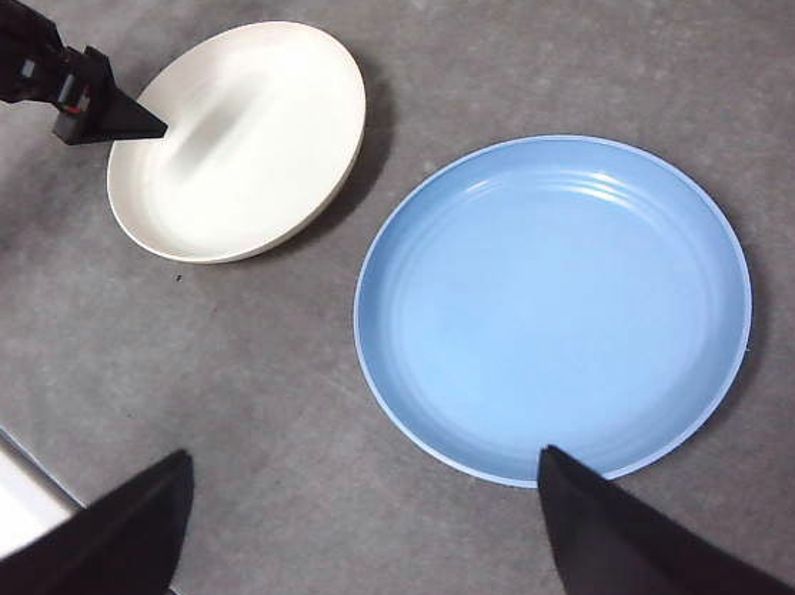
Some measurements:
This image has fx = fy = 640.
For a person standing where the camera is and facing the same way, which hand, left or right, is farther from the blue plate near (554, 303)?
Left

Which side should I shove the blue plate near (554, 303) from, left or right, so it slides out of the frame across the more distant side edge?
Right

Splitting the photo down the middle, which half would be safe to throw away if the part of the white plate near (241, 139) is needed, right or left?
Right

